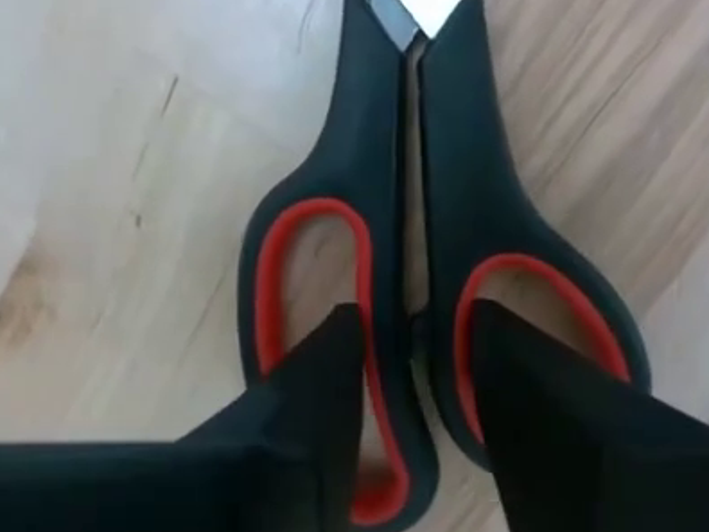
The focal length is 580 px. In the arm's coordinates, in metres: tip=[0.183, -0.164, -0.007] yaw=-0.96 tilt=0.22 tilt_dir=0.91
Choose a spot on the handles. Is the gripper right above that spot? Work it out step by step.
Handles: at (385, 239)
Where the gripper would land: (414, 327)
Error right in the picture ~ -0.006 m
Error up in the picture ~ 0.018 m
Picture right, in the arm's axes = (cos(yaw), sin(yaw)) = (cos(-0.96), sin(-0.96)) = (0.574, -0.819)
Picture up, in the arm's axes = (-sin(yaw), cos(yaw)) = (0.819, 0.574)
Move = error right * picture right + error up * picture up = -0.006 * (0.574, -0.819) + 0.018 * (0.819, 0.574) = (0.011, 0.015) m
Goal = tip + move = (0.183, -0.164) + (0.011, 0.015) = (0.194, -0.149) m
Distance to move = sqrt(0.011**2 + 0.015**2) = 0.019 m
Lined up (within 0.02 m)? 0.019 < 0.02, so yes
